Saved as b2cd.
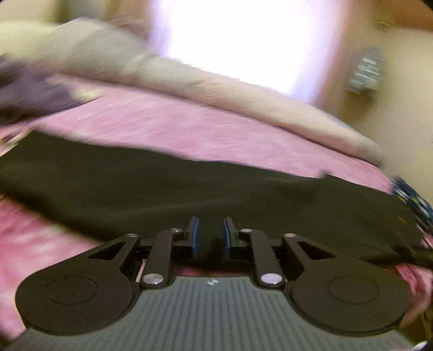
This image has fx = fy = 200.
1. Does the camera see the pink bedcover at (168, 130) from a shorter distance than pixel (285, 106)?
Yes.
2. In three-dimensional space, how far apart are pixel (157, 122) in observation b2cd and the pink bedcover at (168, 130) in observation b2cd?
About 43 millimetres.
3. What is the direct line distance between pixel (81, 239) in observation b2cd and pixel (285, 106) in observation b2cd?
About 858 millimetres.
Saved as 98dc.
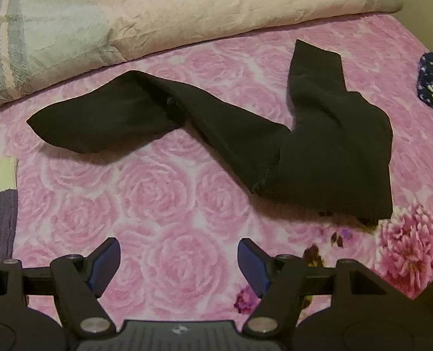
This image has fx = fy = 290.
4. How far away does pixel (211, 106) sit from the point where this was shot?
About 538 millimetres.
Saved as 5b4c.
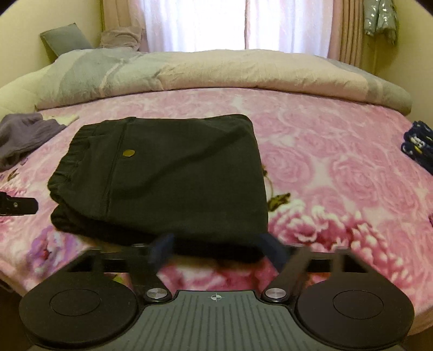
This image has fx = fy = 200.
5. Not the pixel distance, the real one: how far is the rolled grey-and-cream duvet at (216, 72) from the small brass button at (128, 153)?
About 583 millimetres.
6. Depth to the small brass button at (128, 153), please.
About 225 millimetres.
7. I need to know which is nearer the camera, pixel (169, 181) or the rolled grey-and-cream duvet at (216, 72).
Pixel (169, 181).
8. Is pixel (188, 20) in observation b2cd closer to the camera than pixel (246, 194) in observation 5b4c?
No.
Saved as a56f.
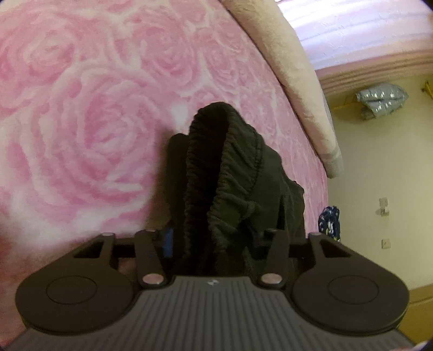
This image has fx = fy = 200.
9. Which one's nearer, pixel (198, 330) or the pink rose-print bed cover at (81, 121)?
Pixel (198, 330).
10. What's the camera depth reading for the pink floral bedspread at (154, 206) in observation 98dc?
About 476 millimetres.
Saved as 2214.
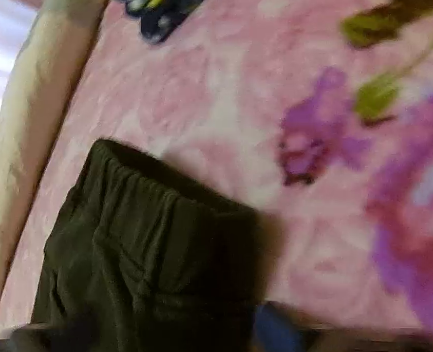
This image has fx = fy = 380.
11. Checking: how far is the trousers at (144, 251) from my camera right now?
About 152 millimetres.
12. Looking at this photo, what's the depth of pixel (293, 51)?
About 213 millimetres.
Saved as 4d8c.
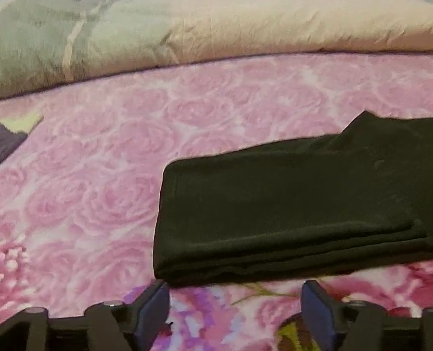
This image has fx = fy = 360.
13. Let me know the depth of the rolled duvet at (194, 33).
About 825 millimetres.
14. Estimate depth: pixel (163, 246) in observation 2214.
About 156 millimetres.
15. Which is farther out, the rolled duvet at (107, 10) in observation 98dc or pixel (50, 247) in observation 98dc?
The rolled duvet at (107, 10) in observation 98dc.
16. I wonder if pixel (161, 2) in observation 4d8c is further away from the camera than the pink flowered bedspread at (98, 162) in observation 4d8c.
Yes.
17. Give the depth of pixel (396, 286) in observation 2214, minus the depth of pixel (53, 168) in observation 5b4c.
-229 millimetres.
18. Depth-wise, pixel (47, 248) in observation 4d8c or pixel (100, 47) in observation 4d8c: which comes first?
Pixel (47, 248) in observation 4d8c.
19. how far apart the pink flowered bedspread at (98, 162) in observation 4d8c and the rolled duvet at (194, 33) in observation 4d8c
About 459 millimetres.
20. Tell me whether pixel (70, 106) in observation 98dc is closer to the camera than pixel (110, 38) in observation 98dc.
Yes.
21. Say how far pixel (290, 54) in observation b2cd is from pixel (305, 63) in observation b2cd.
About 200 millimetres.
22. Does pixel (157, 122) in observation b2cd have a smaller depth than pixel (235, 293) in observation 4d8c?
No.
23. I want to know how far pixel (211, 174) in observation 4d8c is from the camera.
About 418 millimetres.
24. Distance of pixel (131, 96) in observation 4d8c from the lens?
About 733 millimetres.
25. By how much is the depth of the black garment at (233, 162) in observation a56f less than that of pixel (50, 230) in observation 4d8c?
283 millimetres.
